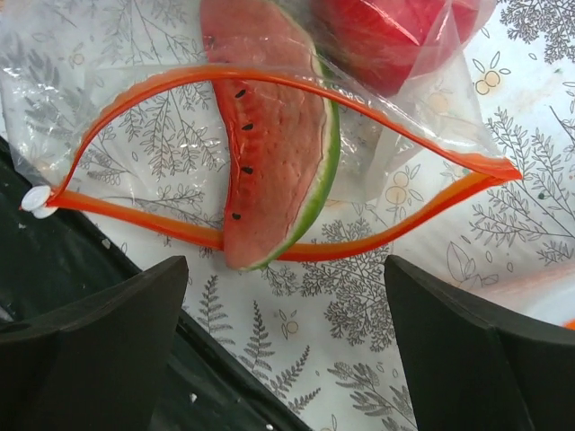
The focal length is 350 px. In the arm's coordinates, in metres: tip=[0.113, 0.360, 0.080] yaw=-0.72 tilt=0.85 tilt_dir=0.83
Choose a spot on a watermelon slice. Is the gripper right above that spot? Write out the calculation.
Watermelon slice: at (269, 153)
Spot straight below the gripper: (283, 254)
Gap right in the image: about -0.006 m
Gap up in the image: about 0.053 m
Image right, in the arm's axes = (cos(yaw), sin(yaw)) = (cos(-0.72), sin(-0.72)) = (0.752, -0.659)
Image up, in the arm's axes = (-sin(yaw), cos(yaw)) = (0.659, 0.752)
Move = gap right * image right + gap up * image up = -0.006 * (0.752, -0.659) + 0.053 * (0.659, 0.752) = (0.030, 0.044) m
Goal = tip + move = (0.113, 0.360) + (0.030, 0.044) = (0.143, 0.404) m
Length of the move = sqrt(0.030^2 + 0.044^2) = 0.053 m
Lined up (within 0.02 m)? 0.053 >= 0.02, so no
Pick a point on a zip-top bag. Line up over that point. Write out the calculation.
Zip-top bag: at (153, 135)
Spot straight below the gripper: (283, 254)
Gap right in the image: about -0.076 m
Gap up in the image: about 0.067 m
Image right, in the arm's axes = (cos(yaw), sin(yaw)) = (cos(-0.72), sin(-0.72)) = (0.752, -0.659)
Image up, in the arm's axes = (-sin(yaw), cos(yaw)) = (0.659, 0.752)
Move = gap right * image right + gap up * image up = -0.076 * (0.752, -0.659) + 0.067 * (0.659, 0.752) = (-0.013, 0.100) m
Goal = tip + move = (0.113, 0.360) + (-0.013, 0.100) = (0.100, 0.460) m
Length of the move = sqrt((-0.013)^2 + 0.100^2) = 0.101 m
Lined up before moving (within 0.02 m)? 0.101 >= 0.02, so no
